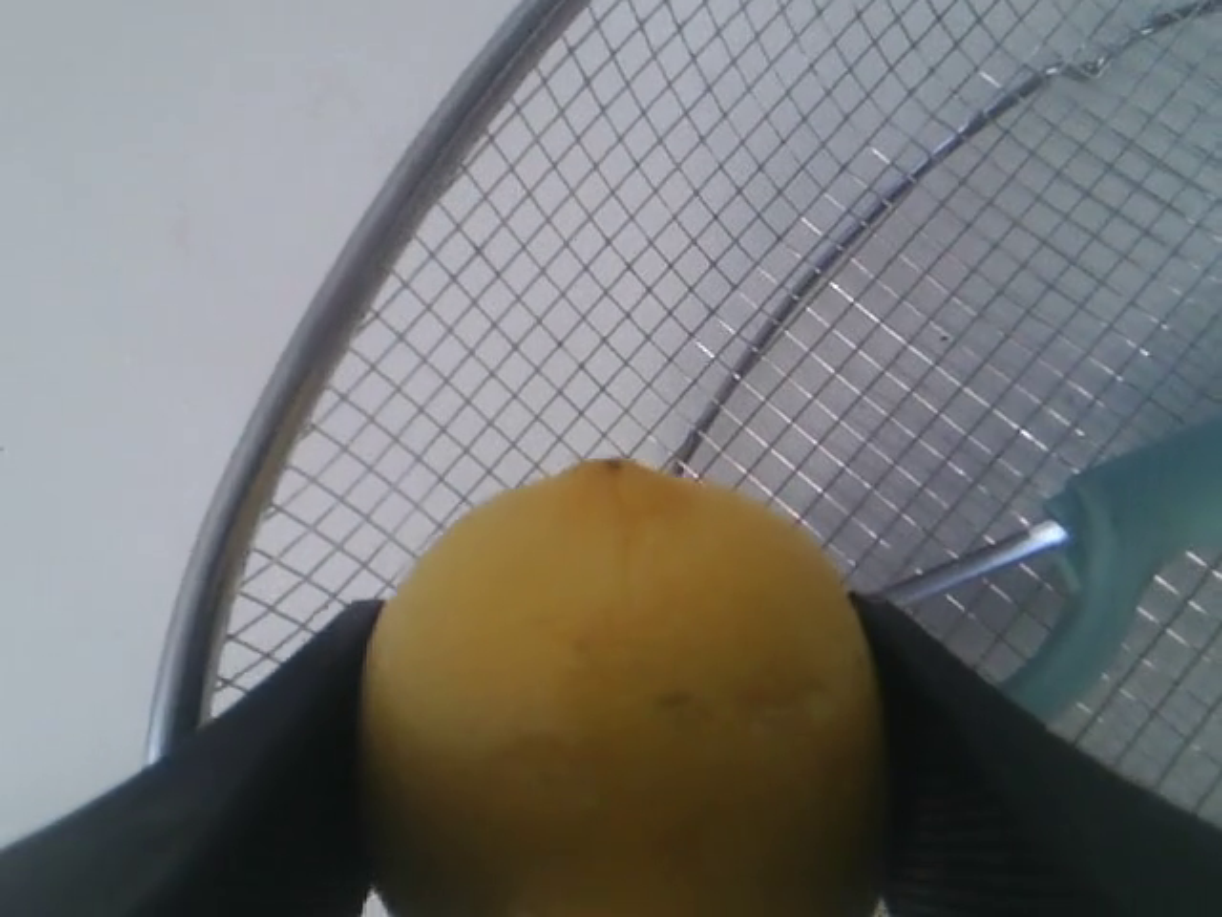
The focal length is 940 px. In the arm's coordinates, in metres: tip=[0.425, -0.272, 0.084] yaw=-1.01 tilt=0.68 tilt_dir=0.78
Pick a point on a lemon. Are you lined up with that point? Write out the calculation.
Lemon: at (623, 705)
Where the gripper would land, going straight down: (621, 667)
Offset right in the picture ≈ 0.006 m
Offset up in the picture ≈ -0.005 m
Picture right, in the arm's axes = (cos(yaw), sin(yaw)) = (cos(-1.01), sin(-1.01)) = (0.532, -0.847)
Picture up, in the arm's axes = (-sin(yaw), cos(yaw)) = (0.847, 0.532)
Move = offset right × picture right + offset up × picture up = 0.006 × (0.532, -0.847) + (-0.005) × (0.847, 0.532) = (-0.001, -0.008) m
Goal = tip + move = (0.425, -0.272) + (-0.001, -0.008) = (0.424, -0.280) m
Length of the move = √((-0.001)² + (-0.008)²) = 0.008 m
Lined up (within 0.02 m)? 0.008 < 0.02, so yes
